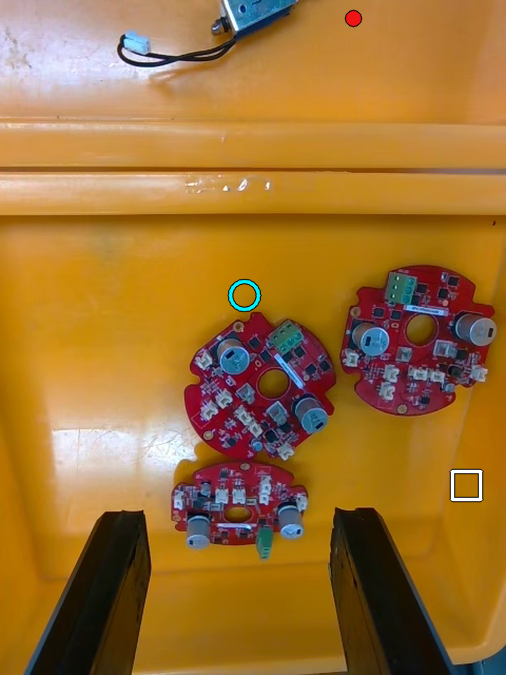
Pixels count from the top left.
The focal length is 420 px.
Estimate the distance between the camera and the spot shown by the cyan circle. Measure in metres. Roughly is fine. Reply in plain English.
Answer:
The distance from the camera to the spot shown by the cyan circle is 0.23 m.
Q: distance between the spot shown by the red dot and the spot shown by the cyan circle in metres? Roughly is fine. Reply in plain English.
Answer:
Taking depth into account, the spot shown by the red dot and the spot shown by the cyan circle are 0.14 m apart.
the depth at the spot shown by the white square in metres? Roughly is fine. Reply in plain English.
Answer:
Relative to the camera, the spot shown by the white square sits at a depth of 0.28 m.
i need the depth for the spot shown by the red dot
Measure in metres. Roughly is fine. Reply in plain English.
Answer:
The z-distance from the camera to the spot shown by the red dot is 0.19 m.
